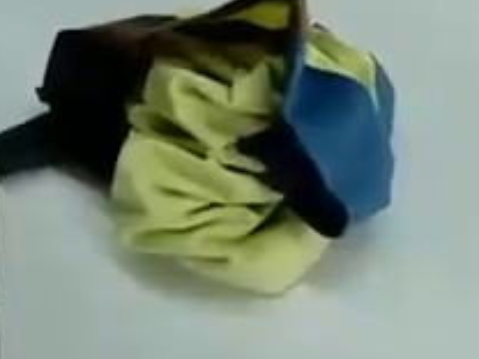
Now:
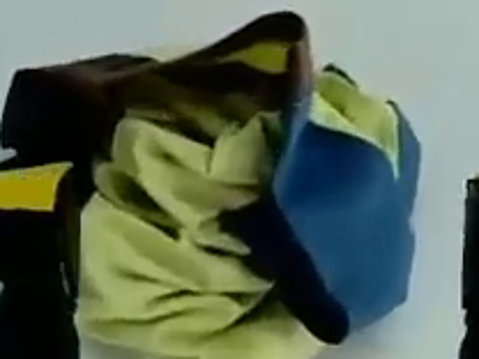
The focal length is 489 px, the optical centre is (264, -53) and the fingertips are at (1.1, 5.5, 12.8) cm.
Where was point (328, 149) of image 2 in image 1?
[322, 85]
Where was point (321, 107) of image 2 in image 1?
[313, 53]
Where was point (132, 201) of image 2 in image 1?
[165, 132]
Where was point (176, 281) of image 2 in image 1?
[206, 196]
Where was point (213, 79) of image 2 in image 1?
[221, 33]
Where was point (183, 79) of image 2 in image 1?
[197, 33]
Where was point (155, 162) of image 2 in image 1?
[188, 98]
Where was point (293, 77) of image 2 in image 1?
[293, 27]
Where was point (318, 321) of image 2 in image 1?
[324, 220]
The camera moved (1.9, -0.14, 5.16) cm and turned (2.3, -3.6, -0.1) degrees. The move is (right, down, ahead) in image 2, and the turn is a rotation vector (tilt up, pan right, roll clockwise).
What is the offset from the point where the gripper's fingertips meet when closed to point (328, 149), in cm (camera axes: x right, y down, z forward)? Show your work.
In image 1: (322, 85)
Lens distortion: too large to triangulate
Depth ≈ 17.7 cm
Right of the camera ≈ 2.5 cm
Down from the camera ≈ 7.9 cm
Offset = (right, down, depth) - fingertips = (2.5, 7.9, 17.7) - (1.1, 5.5, 12.8) = (1.4, 2.4, 4.9) cm
If I closed now, would that point be between the fingertips? no
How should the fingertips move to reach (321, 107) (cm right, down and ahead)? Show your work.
In image 1: (313, 53)
Lens distortion: too large to triangulate
Depth ≈ 20.4 cm
Right of the camera ≈ 2.5 cm
Down from the camera ≈ 7.0 cm
Offset = (right, down, depth) - fingertips = (2.5, 7.0, 20.4) - (1.1, 5.5, 12.8) = (1.4, 1.5, 7.6) cm
If I closed now, would that point be between the fingertips? no
